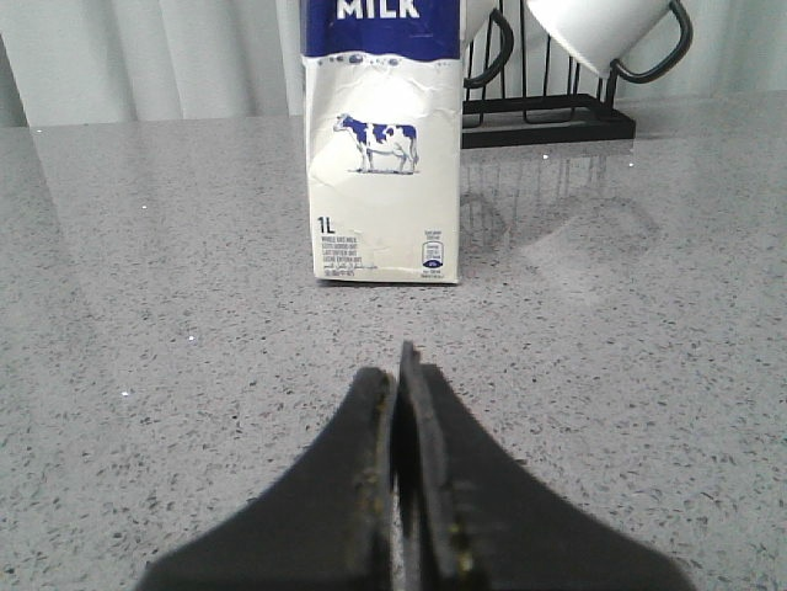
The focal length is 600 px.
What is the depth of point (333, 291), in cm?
31.1
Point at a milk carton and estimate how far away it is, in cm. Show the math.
Location: (381, 58)
Edge pixels: (306, 141), (459, 141)
Size in pixels = 459 - 306 = 153 px
Actual size: about 7.1 cm
Distance = focal length * actual size / size in pixels = 600 * 7.1 / 153 = 27.8 cm
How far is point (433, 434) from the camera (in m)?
0.089
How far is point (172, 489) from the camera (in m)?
0.196
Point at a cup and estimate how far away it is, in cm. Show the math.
Location: (597, 31)
Edge pixels: (558, 41), (690, 41)
Size in pixels = 690 - 558 = 132 px
Actual size: about 9.9 cm
Distance = focal length * actual size / size in pixels = 600 * 9.9 / 132 = 45.0 cm
